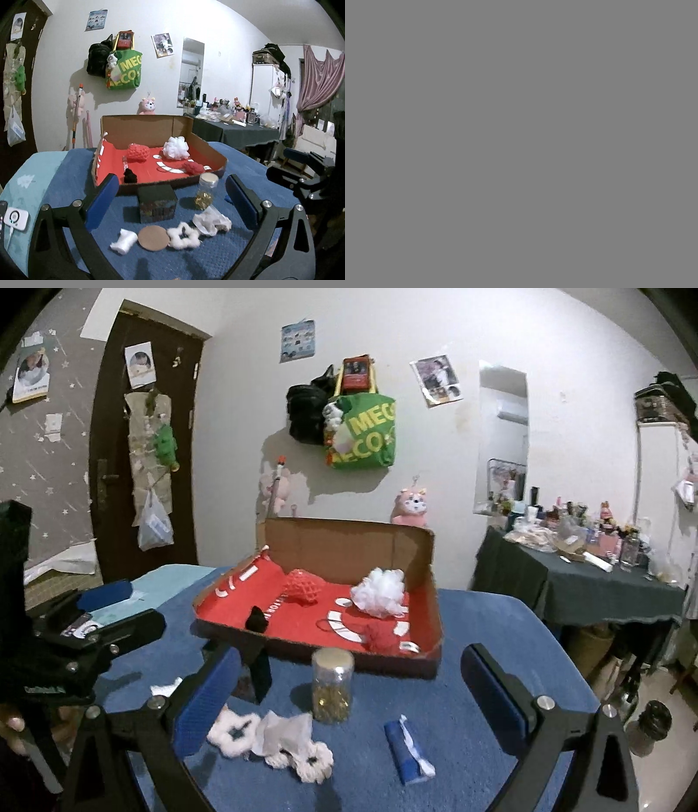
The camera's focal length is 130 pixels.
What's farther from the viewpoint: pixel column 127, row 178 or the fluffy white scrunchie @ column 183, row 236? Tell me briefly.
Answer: Pixel column 127, row 178 lies farther out.
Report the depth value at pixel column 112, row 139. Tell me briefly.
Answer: Approximately 0.476 metres.
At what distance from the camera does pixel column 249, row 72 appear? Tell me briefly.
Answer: It's roughly 1.742 metres from the lens.
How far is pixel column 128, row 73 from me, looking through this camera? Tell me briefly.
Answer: Roughly 1.038 metres from the viewpoint.
